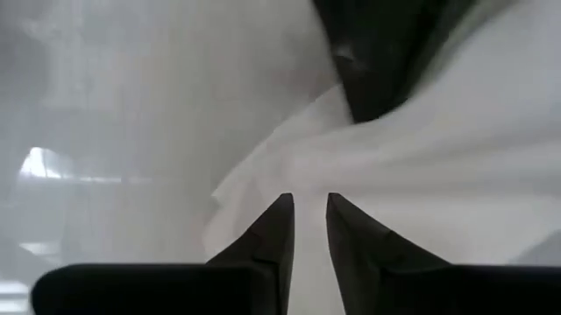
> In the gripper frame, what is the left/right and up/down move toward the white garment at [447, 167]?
7cm to the right and 0cm up.
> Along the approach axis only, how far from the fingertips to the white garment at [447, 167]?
4cm.
